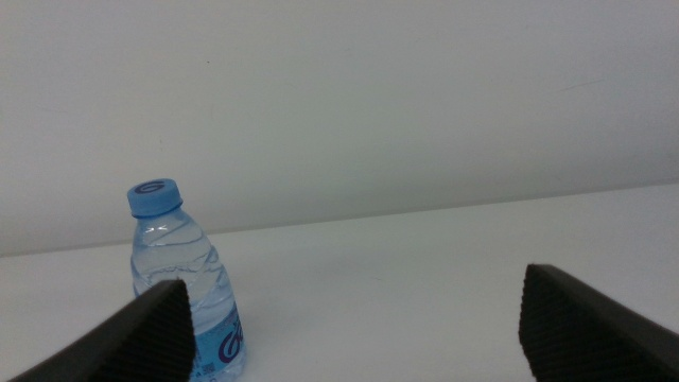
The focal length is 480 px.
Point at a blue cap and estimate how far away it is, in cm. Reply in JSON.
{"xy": [154, 197], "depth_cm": 32.5}
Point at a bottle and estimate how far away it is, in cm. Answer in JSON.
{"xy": [175, 255], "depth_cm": 32.5}
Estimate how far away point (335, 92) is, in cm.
60.9
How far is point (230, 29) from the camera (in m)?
0.57
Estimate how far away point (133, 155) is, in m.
0.63
